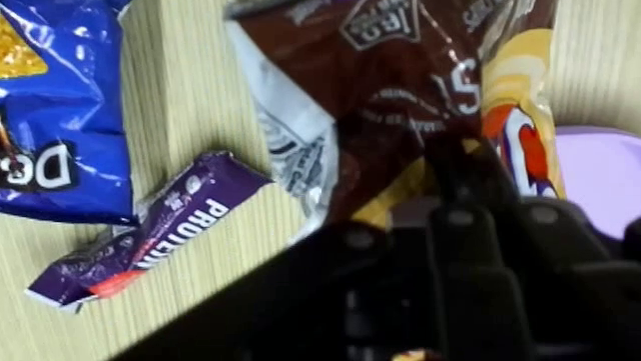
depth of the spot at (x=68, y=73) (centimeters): 33.7
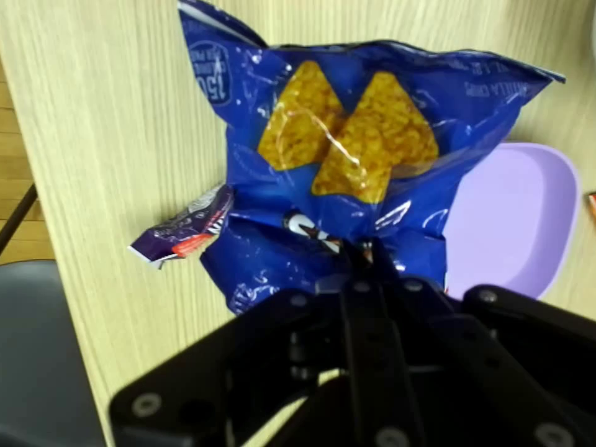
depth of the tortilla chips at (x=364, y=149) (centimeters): 13.6
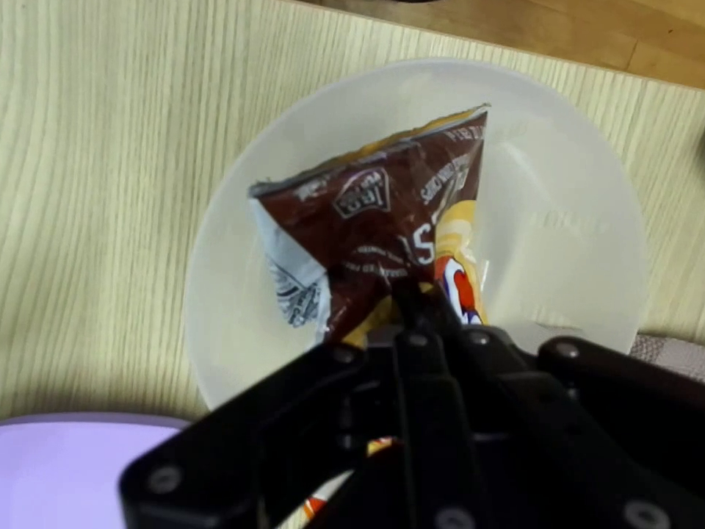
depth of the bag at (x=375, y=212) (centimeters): 15.4
